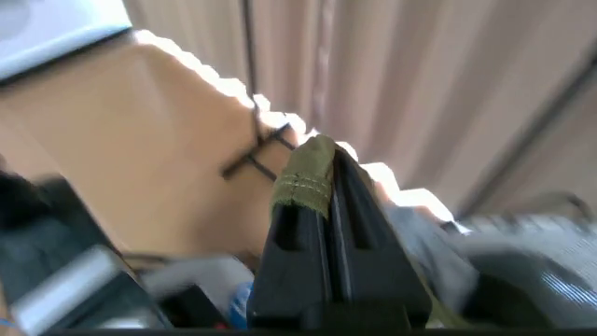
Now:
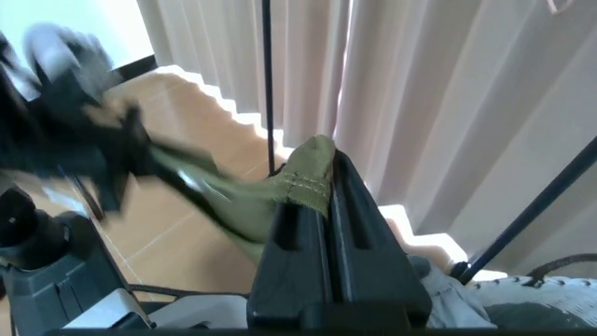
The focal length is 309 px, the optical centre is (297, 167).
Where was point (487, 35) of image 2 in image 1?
out of view
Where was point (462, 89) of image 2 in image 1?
[445, 41]
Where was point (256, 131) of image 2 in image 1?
[239, 99]
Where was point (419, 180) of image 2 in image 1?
[404, 140]
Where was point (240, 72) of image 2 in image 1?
[219, 36]
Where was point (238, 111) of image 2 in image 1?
[219, 77]
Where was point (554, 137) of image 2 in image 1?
[535, 87]
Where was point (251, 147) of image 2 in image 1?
[235, 115]
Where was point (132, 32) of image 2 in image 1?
out of view
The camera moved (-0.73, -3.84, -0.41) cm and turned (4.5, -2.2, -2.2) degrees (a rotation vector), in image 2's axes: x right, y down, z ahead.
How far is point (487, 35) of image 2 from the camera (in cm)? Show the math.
Match in image 1: out of view, so can't triangulate
Estimated depth ≈ 62.7 cm
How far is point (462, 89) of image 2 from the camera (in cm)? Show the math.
Match in image 1: (445, 41)
Lens distortion: small
Corrected for the turn = (445, 41) rotated by (-4.5, 2.2, 2.2) degrees = (460, 72)
Shift in y = 72 − 89 = -17 px
Pixels from centre = 72 − 167 = -95 px
Depth = (focal length × move down − pixels from centre × move ahead) ÷ shift = (309 × (-3.84) − (-95) × (-0.41)) ÷ (-17) = (-1186.56 − 38.95) ÷ (-17) = -1225.51 ÷ (-17) = 72.1 cm
